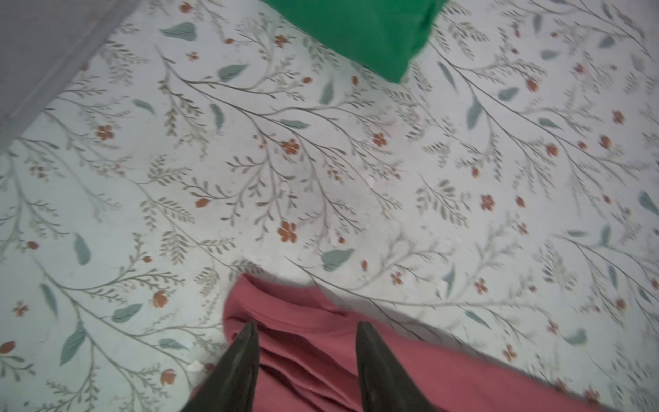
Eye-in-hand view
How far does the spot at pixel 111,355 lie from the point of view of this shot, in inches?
7.1 inches.
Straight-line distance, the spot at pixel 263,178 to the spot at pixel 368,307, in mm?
147 millimetres.
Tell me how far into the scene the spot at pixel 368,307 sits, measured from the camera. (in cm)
20.9 centimetres.
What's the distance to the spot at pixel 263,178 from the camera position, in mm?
214 millimetres.
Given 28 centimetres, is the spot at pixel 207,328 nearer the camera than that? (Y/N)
Y.
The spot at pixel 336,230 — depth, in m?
0.215 metres.
